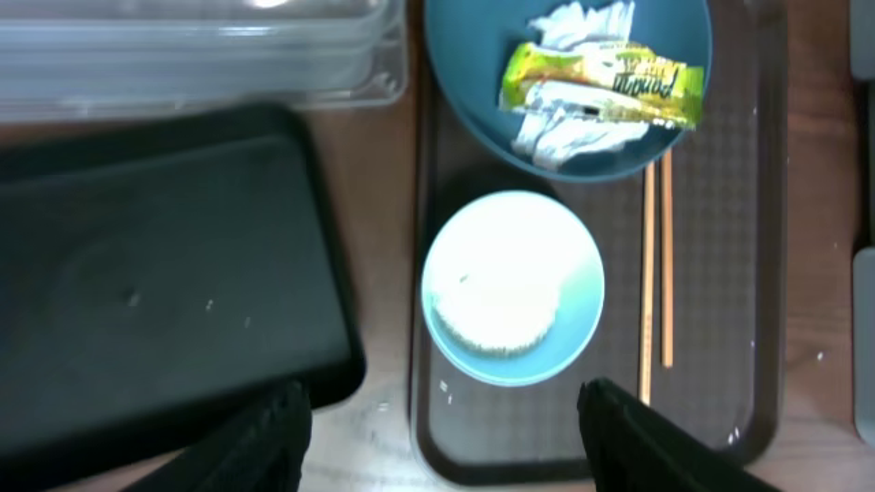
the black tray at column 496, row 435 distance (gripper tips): 25.0 centimeters
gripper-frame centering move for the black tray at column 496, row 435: right: 4.1 centimeters, down: 19.1 centimeters
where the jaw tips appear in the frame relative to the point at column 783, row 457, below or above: above
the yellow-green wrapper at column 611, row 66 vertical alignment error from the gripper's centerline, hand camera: up: 5.1 centimeters
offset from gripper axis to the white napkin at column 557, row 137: right: 8.1 centimeters, up: 0.4 centimeters
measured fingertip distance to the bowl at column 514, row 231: 22.1 centimeters
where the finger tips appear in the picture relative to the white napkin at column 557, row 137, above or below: below
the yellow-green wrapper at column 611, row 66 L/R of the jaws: right
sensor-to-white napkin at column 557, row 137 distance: 31.0 centimeters
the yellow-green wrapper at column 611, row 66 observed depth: 29.4 centimeters
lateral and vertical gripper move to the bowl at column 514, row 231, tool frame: right: 5.1 centimeters, down: 5.3 centimeters
